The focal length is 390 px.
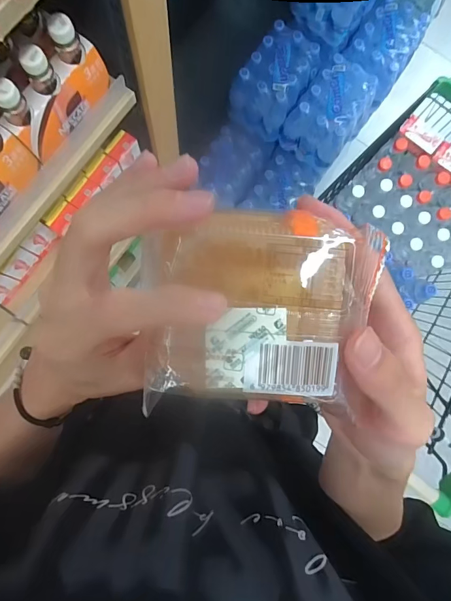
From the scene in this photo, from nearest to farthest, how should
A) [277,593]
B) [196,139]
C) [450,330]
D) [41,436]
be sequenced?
[277,593] < [41,436] < [450,330] < [196,139]

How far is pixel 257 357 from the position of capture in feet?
0.555

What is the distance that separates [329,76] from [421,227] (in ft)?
1.724

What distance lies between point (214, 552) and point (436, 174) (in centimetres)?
103.7

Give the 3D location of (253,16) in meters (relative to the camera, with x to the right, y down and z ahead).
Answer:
(0.108, -1.077, 1.467)

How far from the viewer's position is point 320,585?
0.236 metres

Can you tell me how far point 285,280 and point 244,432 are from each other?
0.263m

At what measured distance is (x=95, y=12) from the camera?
0.547 m

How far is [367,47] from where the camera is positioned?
3.745ft

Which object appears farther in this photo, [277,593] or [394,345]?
[277,593]

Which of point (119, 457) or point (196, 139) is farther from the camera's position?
point (196, 139)

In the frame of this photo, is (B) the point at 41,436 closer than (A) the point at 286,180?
Yes

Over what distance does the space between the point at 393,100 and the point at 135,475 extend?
182.2 cm

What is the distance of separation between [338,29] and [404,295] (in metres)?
0.761

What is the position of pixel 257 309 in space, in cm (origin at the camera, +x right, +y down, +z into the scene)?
(1.4, 0.4, 16.8)

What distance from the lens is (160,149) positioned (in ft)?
2.639

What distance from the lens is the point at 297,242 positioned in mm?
162

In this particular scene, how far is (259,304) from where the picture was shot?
0.166 metres

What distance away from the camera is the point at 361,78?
1129mm

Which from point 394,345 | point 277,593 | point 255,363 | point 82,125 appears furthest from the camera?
point 82,125

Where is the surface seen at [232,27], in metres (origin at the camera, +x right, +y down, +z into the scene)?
(0.027, -1.073, 1.521)

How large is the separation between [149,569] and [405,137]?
1079 millimetres

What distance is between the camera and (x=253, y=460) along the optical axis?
34.6 cm
